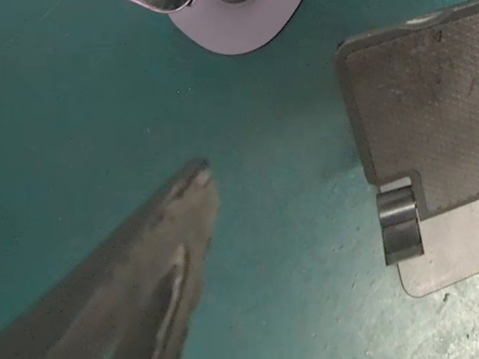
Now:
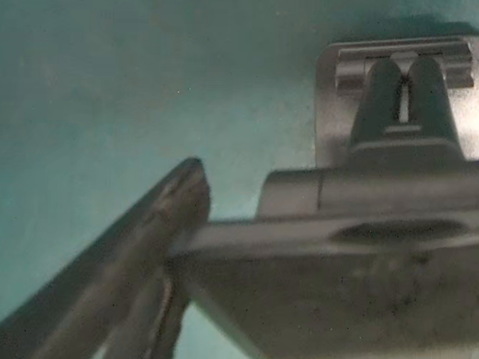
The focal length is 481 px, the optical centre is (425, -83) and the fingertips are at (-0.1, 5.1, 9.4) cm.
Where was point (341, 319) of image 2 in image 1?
[410, 105]
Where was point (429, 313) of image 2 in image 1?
[451, 94]
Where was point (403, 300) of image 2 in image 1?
[436, 79]
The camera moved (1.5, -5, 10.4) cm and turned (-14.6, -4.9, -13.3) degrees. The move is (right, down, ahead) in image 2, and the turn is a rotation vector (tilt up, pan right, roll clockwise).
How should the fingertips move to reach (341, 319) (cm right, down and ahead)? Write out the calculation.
Match in image 1: (410, 105)
Lens distortion: small
Without the rotation = (410, 105) rotated by (14.6, 4.9, 13.3) degrees = (424, -29)
Disparity in y = -29 − 319 = -348 px
Pixels from centre = -29 − (-83) = 54 px
Depth = (focal length × move down − pixels from centre × move ahead) ÷ disparity = (481 × (-5) − 54 × 10.4) ÷ (-348) = (-2405 − 561.6) ÷ (-348) = -2966.6 ÷ (-348) = 8.5 cm
Right of the camera ≈ -1.5 cm
Down from the camera ≈ 6.7 cm
From the fingertips = (right, down, depth) − fingertips = (-1.5, 6.7, 8.5) − (-0.1, 5.1, 9.4) = (-1.4, 1.6, -0.9) cm
Is that point where the fingertips would close? maybe
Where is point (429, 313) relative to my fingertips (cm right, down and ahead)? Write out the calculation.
Match in image 1: (451, 94)
Lens distortion: small
Without the rotation = (451, 94) rotated by (14.6, 4.9, 13.3) degrees = (464, -29)
Disparity in y = -29 − 313 = -342 px
Pixels from centre = -29 − (-83) = 54 px
Depth = (focal length × move down − pixels from centre × move ahead) ÷ disparity = (481 × (-5) − 54 × 10.4) ÷ (-342) = (-2405 − 561.6) ÷ (-342) = -2966.6 ÷ (-342) = 8.7 cm
Right of the camera ≈ 0.1 cm
Down from the camera ≈ 6.7 cm
From the fingertips = (right, down, depth) − fingertips = (0.1, 6.7, 8.7) − (-0.1, 5.1, 9.4) = (0.2, 1.6, -0.7) cm
Is that point where the fingertips would close? maybe
